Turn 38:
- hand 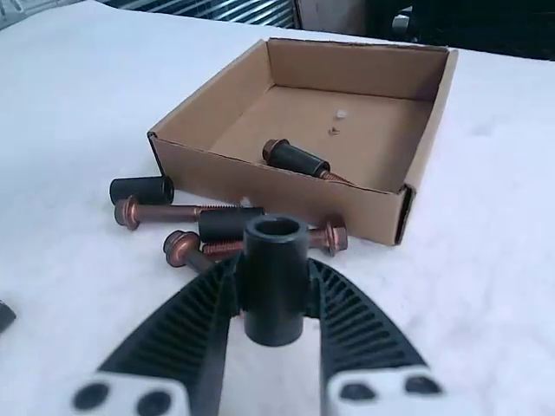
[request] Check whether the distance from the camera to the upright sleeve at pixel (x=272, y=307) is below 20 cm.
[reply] Yes
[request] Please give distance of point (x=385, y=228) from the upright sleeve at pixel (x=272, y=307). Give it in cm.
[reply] 9.9 cm
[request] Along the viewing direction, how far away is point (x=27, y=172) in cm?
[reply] 27.1 cm
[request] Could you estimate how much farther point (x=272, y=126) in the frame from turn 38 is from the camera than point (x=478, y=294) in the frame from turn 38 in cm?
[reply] 11.8 cm
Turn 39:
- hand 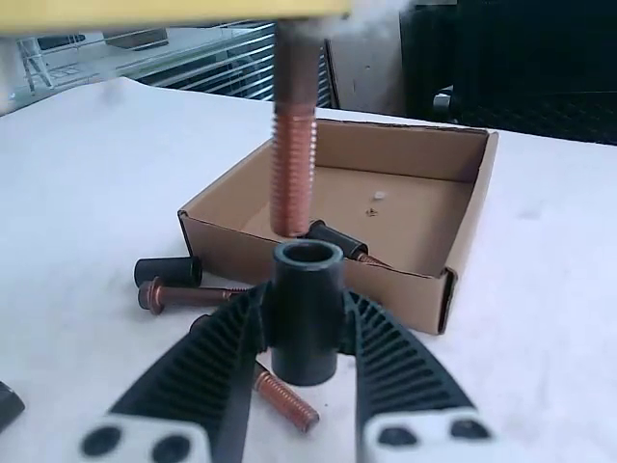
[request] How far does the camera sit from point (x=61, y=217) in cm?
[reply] 32.0 cm
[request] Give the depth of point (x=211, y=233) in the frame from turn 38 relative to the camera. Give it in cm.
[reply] 20.5 cm
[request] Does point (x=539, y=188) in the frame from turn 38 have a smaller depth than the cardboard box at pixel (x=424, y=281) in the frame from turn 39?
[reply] No
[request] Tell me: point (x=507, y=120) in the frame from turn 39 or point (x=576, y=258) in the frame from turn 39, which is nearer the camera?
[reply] Point (x=576, y=258) in the frame from turn 39
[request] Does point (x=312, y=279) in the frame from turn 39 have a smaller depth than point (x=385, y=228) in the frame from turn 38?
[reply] Yes
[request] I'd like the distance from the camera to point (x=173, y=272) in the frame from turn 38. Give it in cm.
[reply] 20.1 cm
